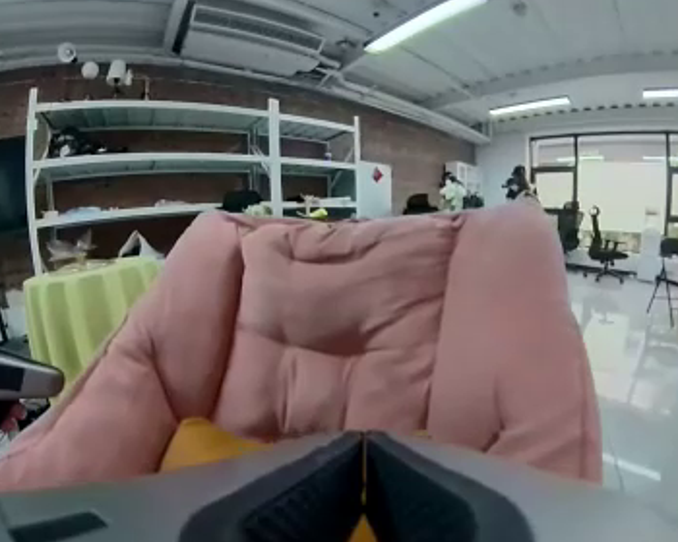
Is the separation between the pillow at (202, 446) and the camera under 0.2 m? Format: JSON
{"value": false}
please estimate depth for the point at (473, 91)
(Unit: m) Format: JSON
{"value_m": 3.61}
I need to know which is nearer the camera, the point at (295, 233) or the point at (163, 229). Format: JSON
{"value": "point at (295, 233)"}
How far off is the point at (429, 422) from whoever took this picture (m)? Format: JSON
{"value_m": 0.32}
What's the depth of the point at (597, 324) in this frame (m)? Format: JSON
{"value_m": 2.02}
What's the z-distance of the point at (535, 399) from the camera (m)? Format: JSON
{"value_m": 0.20}
For this image, determine the depth of the point at (587, 277). (Unit: m) Format: JSON
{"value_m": 3.63}
dist the point at (295, 233) to the pillow at (202, 446) (m)? Format: JSON
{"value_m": 0.35}
